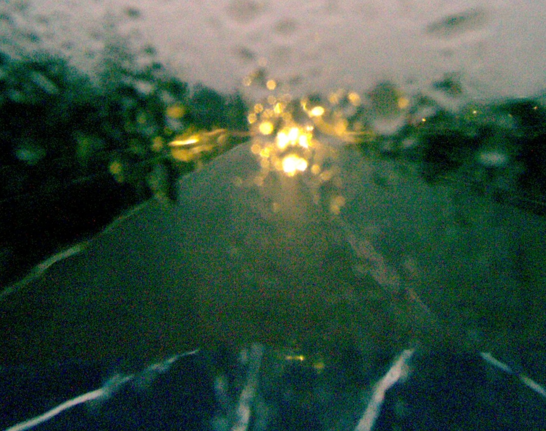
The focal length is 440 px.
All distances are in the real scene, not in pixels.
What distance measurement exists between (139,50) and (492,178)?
17.5 m

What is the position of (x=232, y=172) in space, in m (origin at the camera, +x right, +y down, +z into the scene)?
(-1.52, -1.59, 16.42)

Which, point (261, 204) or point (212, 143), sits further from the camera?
point (212, 143)

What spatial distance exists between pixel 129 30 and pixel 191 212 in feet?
55.4

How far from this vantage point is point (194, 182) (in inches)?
535

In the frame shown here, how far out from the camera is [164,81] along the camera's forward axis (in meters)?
30.6

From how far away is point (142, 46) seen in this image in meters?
21.7

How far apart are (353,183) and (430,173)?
3.37 meters

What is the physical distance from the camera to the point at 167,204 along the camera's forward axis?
1010 centimetres

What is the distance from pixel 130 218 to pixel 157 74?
2505 cm

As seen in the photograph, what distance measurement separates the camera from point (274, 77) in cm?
290

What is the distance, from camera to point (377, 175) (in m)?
14.3

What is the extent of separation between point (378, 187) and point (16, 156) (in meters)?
13.6

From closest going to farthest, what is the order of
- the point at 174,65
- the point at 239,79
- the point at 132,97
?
the point at 239,79
the point at 132,97
the point at 174,65

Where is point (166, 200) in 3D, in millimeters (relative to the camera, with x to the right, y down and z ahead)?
(-2538, -354, 10580)

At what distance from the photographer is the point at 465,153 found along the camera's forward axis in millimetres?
12903

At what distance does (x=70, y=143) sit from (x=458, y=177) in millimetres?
16547

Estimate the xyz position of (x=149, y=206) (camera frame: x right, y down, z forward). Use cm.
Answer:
(-274, -21, 993)

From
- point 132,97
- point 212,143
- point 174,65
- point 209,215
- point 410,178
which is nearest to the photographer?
point 209,215

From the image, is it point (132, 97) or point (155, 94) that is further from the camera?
point (155, 94)

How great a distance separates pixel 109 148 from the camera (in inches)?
877

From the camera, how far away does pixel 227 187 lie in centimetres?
1225

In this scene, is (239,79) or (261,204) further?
(261,204)
